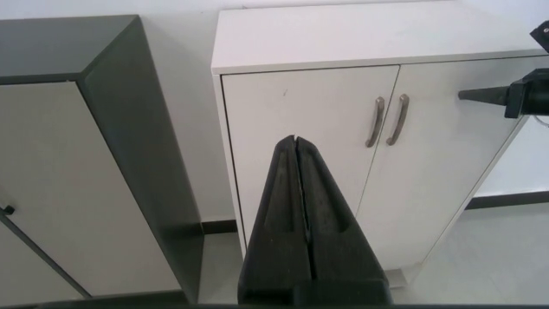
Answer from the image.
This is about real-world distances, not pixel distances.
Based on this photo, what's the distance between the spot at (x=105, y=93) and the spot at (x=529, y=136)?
About 1228 mm.
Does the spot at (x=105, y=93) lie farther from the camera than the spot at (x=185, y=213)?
No.
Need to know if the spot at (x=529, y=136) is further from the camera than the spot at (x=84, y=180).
Yes.
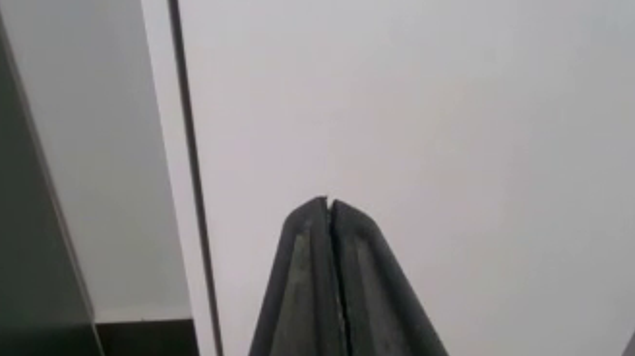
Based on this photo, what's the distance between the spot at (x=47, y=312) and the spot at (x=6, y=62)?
About 232 mm.
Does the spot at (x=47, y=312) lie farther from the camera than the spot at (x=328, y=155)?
Yes.
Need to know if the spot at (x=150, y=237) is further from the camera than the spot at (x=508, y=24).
Yes.
